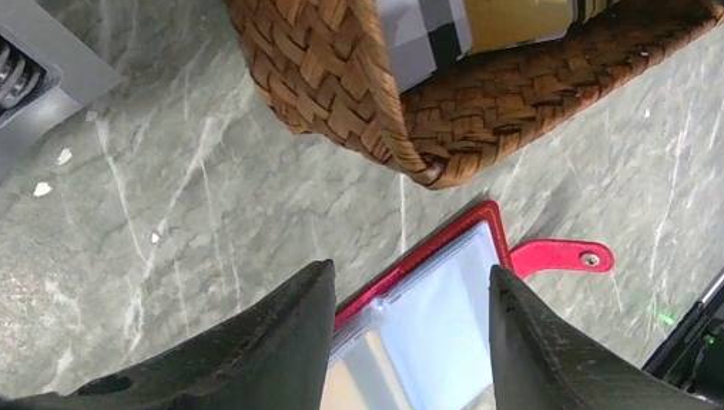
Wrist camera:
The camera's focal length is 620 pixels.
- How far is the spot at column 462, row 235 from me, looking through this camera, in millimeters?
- 277 millimeters, roughly.
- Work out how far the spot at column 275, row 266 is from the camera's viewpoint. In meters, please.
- Somewhere near 0.234 meters.
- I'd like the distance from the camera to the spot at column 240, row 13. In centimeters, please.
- Its depth is about 18.4 centimeters.
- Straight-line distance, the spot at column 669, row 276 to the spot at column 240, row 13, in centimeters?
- Close to 37.8 centimeters.
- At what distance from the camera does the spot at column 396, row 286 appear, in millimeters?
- That's 264 millimeters.
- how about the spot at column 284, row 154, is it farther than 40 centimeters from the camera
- No
